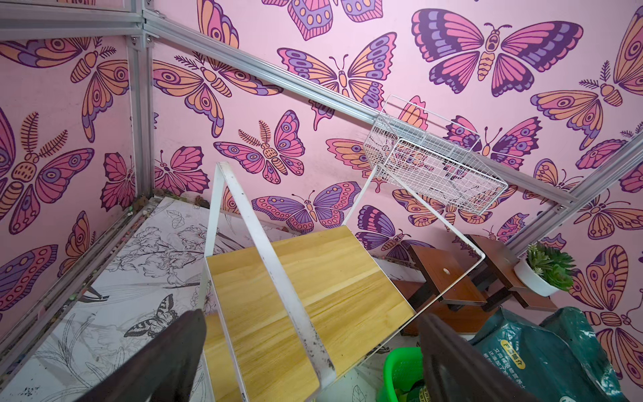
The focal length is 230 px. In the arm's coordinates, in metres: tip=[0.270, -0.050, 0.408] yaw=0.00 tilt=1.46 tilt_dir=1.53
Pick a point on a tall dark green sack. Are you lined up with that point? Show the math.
Tall dark green sack: pixel (563, 373)
Where the gripper would land if lowered straight down: below the picture
Offset right in the picture ≈ 0.332 m
Offset up in the picture ≈ 0.055 m
Picture right, in the arm's axes = (cos(yaw), sin(yaw)) = (cos(0.00), sin(0.00)) = (1.000, 0.000)
Picture up, in the arm's axes = (-sin(yaw), cos(yaw)) = (0.000, 1.000)
Move = offset right * picture right + offset up * picture up = 0.332 * (1.000, 0.000) + 0.055 * (0.000, 1.000) = (0.332, 0.055) m
Target = tip + move = (0.270, -0.050) + (0.332, 0.055) = (0.602, 0.005) m
Distance to move = sqrt(0.332^2 + 0.055^2) = 0.337 m
Lined up (within 0.02 m)? 0.337 >= 0.02, so no
